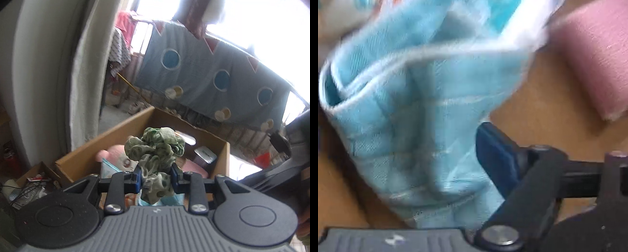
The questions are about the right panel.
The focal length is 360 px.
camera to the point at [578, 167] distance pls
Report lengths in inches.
Approx. 3.8 in.
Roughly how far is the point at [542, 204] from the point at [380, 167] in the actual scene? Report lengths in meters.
Approx. 0.173 m.
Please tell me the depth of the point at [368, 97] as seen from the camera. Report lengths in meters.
Approx. 0.209 m.
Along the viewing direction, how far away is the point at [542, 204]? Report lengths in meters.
Approx. 0.077 m.
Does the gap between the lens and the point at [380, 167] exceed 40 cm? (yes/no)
No.
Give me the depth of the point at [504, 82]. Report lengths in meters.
Approx. 0.226 m.
